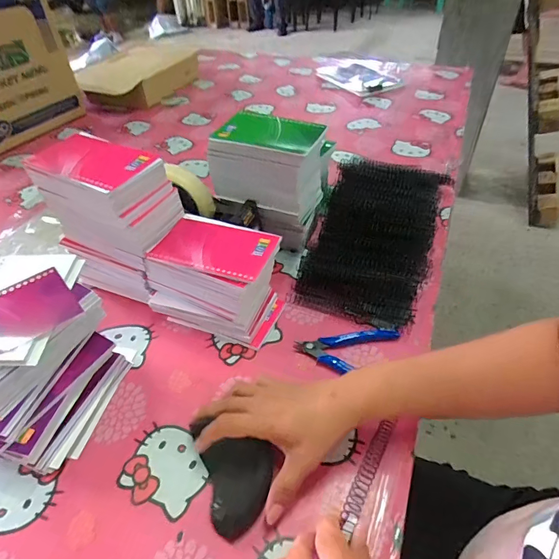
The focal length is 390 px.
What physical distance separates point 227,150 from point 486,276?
1.584 metres

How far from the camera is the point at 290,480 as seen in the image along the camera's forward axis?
0.324 m

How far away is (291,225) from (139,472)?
35.3 cm

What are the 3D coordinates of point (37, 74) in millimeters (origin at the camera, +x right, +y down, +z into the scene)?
(-538, -455, 866)

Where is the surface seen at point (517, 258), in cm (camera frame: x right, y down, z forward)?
(108.3, -9.5, 178.1)

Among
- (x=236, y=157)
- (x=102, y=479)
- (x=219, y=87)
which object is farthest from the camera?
(x=219, y=87)

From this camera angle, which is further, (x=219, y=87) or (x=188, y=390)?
(x=219, y=87)

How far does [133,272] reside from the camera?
48.8 centimetres

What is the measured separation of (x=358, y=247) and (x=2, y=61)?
0.837m

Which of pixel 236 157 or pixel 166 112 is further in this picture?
pixel 166 112

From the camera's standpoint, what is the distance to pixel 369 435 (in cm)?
38.9

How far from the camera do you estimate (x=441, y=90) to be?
1026 mm

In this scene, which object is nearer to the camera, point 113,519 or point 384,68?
point 113,519

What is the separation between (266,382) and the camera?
1.288 feet

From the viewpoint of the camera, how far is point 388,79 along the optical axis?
1.064m

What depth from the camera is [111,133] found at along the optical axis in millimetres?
924

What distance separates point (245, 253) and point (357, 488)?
25.8cm

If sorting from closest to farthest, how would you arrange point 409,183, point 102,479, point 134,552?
point 134,552, point 102,479, point 409,183

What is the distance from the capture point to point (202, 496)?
35.7 centimetres

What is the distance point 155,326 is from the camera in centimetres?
49.9

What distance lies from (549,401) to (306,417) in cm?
21.5

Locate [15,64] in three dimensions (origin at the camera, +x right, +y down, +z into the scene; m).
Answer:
(-0.559, -0.454, 0.827)

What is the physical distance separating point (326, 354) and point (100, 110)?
93.9cm
